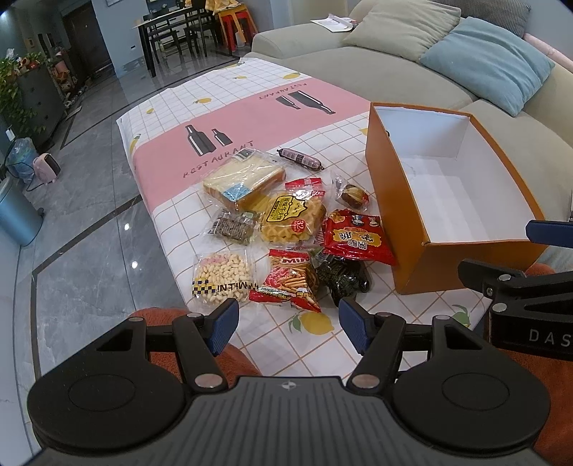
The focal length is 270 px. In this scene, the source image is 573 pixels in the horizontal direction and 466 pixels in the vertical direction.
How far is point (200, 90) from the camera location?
791 millimetres

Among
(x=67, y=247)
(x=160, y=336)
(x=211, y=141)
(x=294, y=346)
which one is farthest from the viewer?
(x=67, y=247)

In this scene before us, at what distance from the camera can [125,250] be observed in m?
0.926

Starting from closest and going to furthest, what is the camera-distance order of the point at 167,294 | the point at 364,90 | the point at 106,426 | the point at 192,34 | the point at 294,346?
the point at 106,426 → the point at 294,346 → the point at 364,90 → the point at 167,294 → the point at 192,34

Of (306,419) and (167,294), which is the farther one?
(167,294)

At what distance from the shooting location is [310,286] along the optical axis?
304 millimetres

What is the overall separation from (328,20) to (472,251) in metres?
1.484

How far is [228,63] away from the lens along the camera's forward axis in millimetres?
2303

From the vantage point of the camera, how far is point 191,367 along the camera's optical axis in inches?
2.55

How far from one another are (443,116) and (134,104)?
255.2 cm

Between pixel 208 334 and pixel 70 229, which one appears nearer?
pixel 208 334

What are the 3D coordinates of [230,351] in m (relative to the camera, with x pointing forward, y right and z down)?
(0.276, -0.065, 0.126)

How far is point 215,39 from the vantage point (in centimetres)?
266.9

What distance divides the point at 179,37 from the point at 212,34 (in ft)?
2.298

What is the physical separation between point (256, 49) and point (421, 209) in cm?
117.8

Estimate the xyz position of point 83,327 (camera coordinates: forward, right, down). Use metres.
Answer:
(0.729, -0.752, 0.326)

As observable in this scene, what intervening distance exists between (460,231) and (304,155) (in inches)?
11.84

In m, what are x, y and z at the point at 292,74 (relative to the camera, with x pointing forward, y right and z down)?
(0.788, 0.016, -0.562)

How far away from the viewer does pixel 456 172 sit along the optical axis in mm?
442

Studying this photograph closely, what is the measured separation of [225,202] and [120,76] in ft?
14.611

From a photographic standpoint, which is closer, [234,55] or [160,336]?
[160,336]

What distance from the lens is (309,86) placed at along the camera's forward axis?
71.0cm

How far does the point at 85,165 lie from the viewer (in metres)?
1.395
